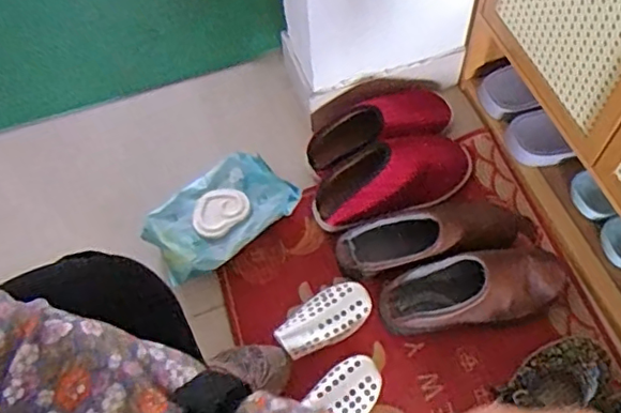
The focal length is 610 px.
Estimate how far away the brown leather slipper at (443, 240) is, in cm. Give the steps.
Edge pixels: (336, 259), (519, 213)
Physical span across the line of sight ≈ 26.7 cm
Span in the image = √((519 − 336)² + (259 − 213)²) = 189 px
Distance from the camera = focal length × physical span / span in the image = 610 × 26.7 / 189 = 86.2 cm
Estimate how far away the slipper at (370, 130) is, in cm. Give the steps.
Edge pixels: (307, 150), (446, 101)
Physical span across the line of sight ≈ 22.7 cm
Span in the image = √((446 − 307)² + (150 − 101)²) = 147 px
Distance from the camera = focal length × physical span / span in the image = 610 × 22.7 / 147 = 94.2 cm
